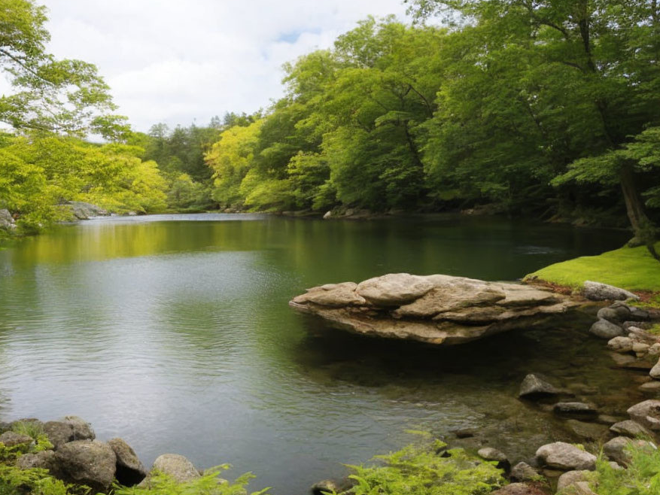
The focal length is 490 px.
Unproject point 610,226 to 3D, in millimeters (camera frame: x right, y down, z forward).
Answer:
(20317, -1545, 35981)

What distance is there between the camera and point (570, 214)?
41.0m

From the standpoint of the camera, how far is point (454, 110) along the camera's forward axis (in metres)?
32.3

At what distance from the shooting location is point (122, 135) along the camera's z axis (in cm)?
1596

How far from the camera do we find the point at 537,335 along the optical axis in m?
14.0

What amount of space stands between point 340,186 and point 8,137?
41023 millimetres

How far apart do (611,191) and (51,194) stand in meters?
36.0

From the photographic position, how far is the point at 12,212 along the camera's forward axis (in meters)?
14.7

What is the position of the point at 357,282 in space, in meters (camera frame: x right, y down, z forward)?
(1.06, 1.38, 19.39)

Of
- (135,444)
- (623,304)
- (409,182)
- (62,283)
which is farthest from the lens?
(409,182)

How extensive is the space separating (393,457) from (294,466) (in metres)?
2.62

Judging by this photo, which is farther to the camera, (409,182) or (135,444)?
(409,182)

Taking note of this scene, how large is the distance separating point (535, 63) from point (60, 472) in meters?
25.7

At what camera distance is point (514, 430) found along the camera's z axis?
8.31 m

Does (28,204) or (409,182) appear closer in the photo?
(28,204)

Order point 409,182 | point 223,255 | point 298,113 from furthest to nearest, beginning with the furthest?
point 298,113, point 409,182, point 223,255

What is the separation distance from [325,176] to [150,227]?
71.7 feet

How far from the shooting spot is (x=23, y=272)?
78.7ft

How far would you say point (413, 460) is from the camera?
5947 mm

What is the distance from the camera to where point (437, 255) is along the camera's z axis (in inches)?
1011

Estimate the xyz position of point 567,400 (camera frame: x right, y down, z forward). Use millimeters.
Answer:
(4492, 2905, 9369)

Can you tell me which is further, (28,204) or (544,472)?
(28,204)

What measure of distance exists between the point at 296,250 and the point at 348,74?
21.3 meters
